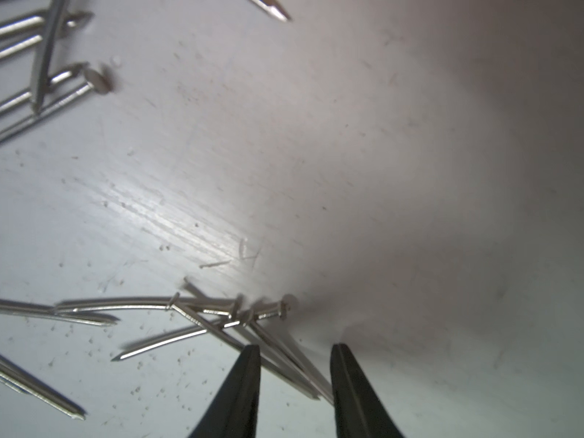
[request] How far would I have to move to get from the table at [360, 152] to pixel [133, 419] in a straight line?
[reply] 0.15 m
[request] Pixel [481, 351] is it farther from camera than the table at [360, 152]?
[reply] yes
[request] Is the distance from the camera to pixel [130, 382] smaller than the distance from the camera to pixel [56, 156]?
[reply] no
[request] What depth would a depth sensor at the camera report for pixel [272, 326]?
[reply] 0.10 m
[request] Compute the norm of the vector from pixel [272, 326] to pixel [56, 156].
[reply] 0.09 m
[request] Camera distance of pixel [240, 271]?
[reply] 0.09 m
[request] What's the range from the camera to pixel [262, 386]?
[reply] 0.11 m
[request] Between pixel [130, 382] and pixel [481, 351], how far is it?
[reply] 0.15 m
